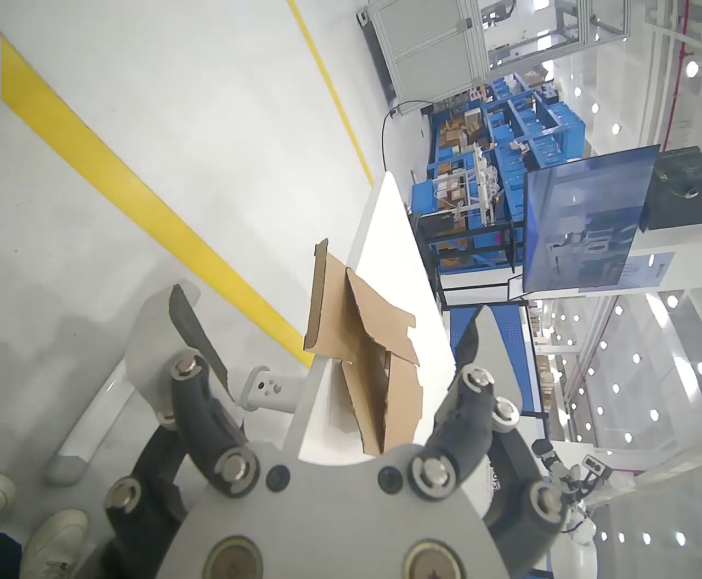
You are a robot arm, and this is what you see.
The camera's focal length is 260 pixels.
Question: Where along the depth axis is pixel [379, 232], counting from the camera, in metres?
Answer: Looks like 0.309 metres.

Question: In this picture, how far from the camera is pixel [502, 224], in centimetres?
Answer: Depth: 237.7 centimetres.

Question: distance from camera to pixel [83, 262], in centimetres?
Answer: Around 53.1 centimetres.

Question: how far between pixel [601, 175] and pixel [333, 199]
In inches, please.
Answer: It comes to 74.4 inches.

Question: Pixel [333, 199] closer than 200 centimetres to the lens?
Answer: yes

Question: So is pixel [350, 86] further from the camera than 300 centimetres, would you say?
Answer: no

